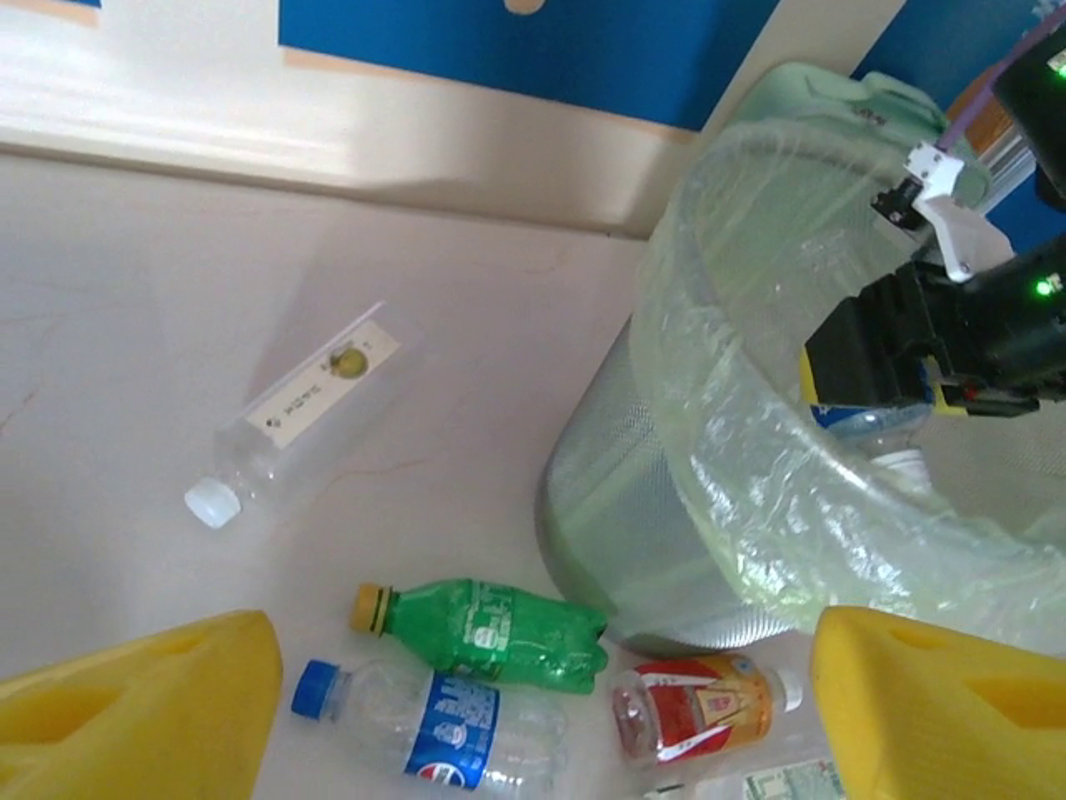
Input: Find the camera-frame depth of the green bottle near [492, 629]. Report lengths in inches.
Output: Its depth is about 15.5 inches.
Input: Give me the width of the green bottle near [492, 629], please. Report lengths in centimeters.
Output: Approximately 5.5 centimeters.
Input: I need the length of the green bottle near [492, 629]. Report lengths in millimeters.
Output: It's about 163 millimeters long.
